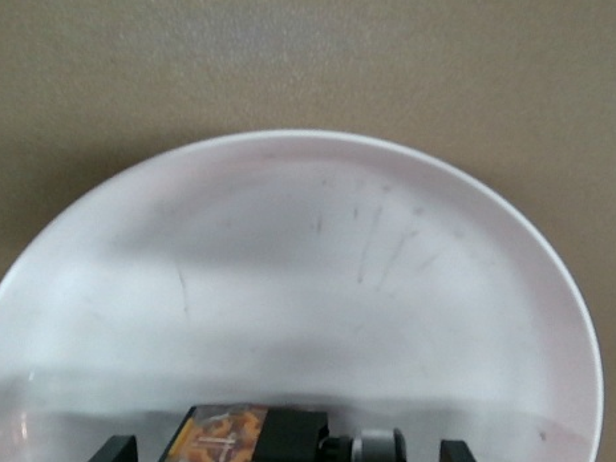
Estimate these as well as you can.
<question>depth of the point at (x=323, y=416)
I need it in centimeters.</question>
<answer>15.5</answer>
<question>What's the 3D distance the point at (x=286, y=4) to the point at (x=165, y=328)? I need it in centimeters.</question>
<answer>9.7</answer>
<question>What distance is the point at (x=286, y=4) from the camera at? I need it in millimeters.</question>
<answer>140</answer>
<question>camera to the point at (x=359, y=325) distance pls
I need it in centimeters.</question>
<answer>15.7</answer>
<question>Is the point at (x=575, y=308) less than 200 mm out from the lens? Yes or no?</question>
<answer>Yes</answer>
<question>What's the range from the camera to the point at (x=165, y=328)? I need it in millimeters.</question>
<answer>154</answer>
